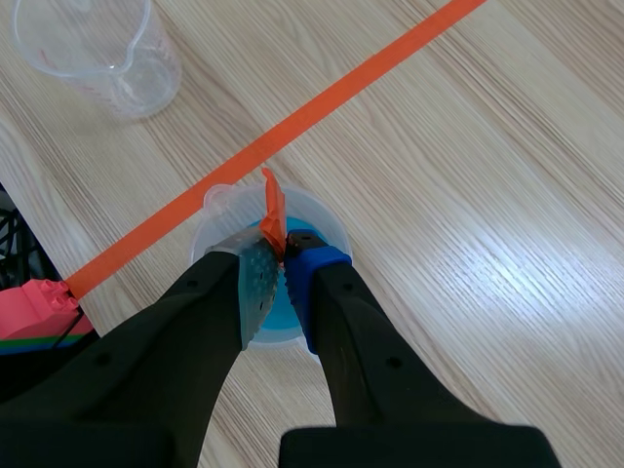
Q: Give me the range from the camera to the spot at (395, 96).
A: Roughly 0.330 m
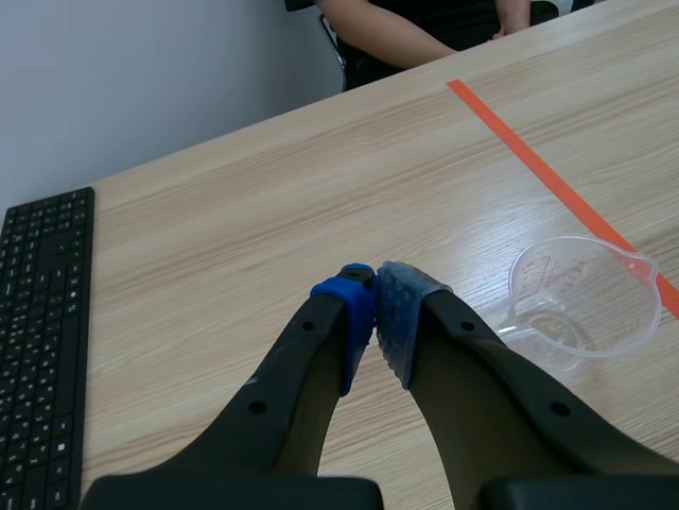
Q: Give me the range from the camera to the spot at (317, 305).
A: Roughly 0.081 m
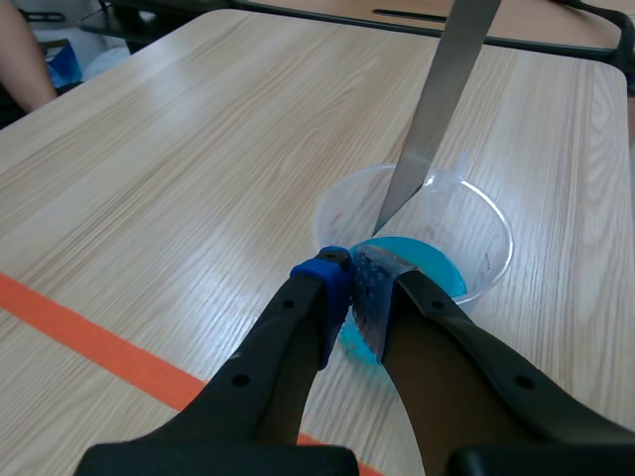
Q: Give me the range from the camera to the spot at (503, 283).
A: Roughly 0.268 m
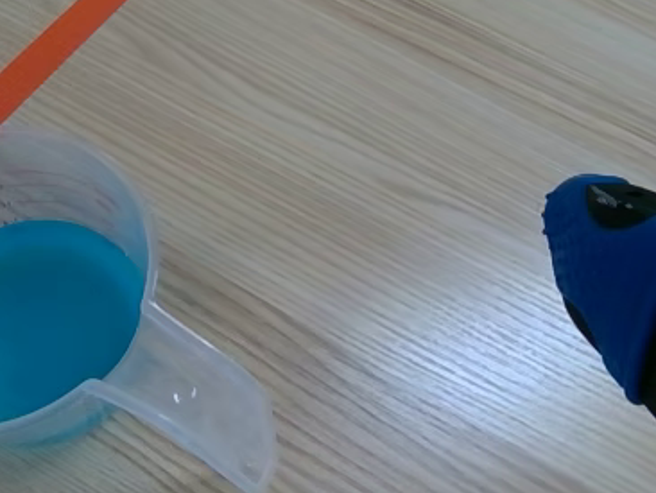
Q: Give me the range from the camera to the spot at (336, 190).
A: Roughly 0.325 m
